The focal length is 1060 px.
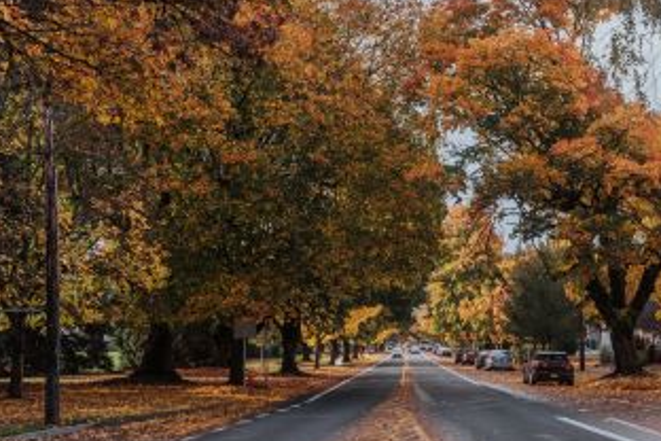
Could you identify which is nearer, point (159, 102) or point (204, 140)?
point (159, 102)

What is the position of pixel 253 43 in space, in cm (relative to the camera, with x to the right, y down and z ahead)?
(-76, -177, 1074)

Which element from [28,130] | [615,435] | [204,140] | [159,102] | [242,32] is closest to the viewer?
[242,32]

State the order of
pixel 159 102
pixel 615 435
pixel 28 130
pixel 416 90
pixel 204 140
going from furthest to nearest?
pixel 416 90, pixel 204 140, pixel 28 130, pixel 615 435, pixel 159 102

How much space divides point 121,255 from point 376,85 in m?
13.9

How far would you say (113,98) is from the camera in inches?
507

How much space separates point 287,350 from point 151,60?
4897 centimetres

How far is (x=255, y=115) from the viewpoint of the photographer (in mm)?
34978

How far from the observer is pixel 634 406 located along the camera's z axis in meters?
26.5

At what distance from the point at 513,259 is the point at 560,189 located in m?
27.6

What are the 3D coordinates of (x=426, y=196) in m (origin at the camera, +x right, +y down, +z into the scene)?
(3.38, -0.85, 36.93)

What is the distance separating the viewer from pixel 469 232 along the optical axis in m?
40.1

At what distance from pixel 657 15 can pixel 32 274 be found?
2022cm

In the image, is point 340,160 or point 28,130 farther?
point 340,160

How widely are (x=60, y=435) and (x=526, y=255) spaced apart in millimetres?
45184

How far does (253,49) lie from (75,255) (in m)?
21.0

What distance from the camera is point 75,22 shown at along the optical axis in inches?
473

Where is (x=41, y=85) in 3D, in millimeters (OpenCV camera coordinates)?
(-3297, -1544, 12613)

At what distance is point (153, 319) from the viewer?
38293 mm

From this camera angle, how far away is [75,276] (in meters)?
30.5

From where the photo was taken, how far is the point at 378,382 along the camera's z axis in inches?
1974

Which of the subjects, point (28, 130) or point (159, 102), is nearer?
point (159, 102)

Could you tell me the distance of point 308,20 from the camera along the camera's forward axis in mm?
36123
